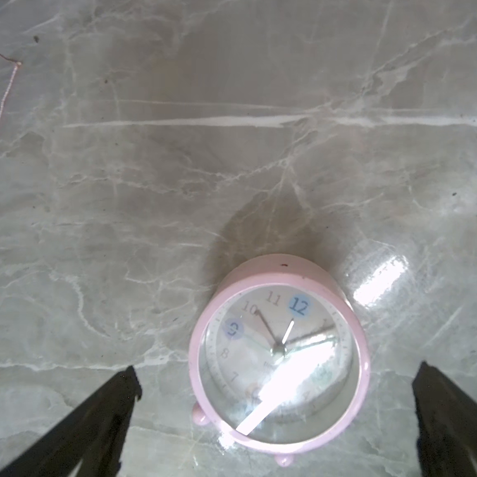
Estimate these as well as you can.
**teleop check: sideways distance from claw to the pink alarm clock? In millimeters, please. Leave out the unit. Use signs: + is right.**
3

